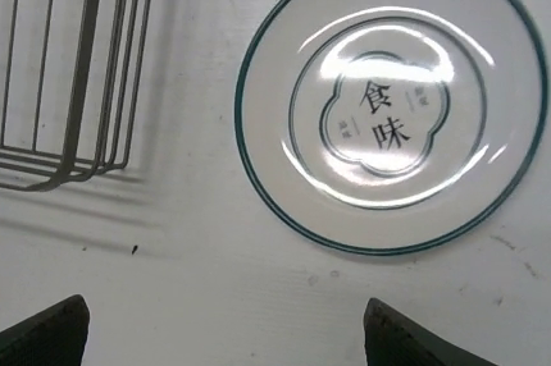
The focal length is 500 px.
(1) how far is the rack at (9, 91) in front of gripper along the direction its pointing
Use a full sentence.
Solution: The approach-axis offset between the TCP and the rack is 26.4 cm.
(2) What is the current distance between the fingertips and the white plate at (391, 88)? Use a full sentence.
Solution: The distance from the fingertips to the white plate is 21.5 cm.
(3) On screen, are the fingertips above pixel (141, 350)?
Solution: Yes.
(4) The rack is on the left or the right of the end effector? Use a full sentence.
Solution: Aligning the TCP with the rack requires a shift to the left.
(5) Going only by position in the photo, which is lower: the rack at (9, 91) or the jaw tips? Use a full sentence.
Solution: The jaw tips are lower in the photo.
